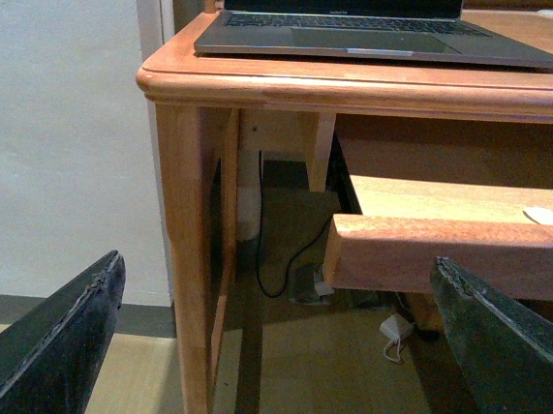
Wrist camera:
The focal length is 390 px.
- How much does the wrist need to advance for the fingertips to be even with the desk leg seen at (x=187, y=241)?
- The desk leg seen at (x=187, y=241): 23.5 cm.
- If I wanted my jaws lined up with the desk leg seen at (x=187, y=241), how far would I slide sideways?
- 6.4 cm left.
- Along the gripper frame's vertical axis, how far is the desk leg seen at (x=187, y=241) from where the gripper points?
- Go 17.4 cm down.
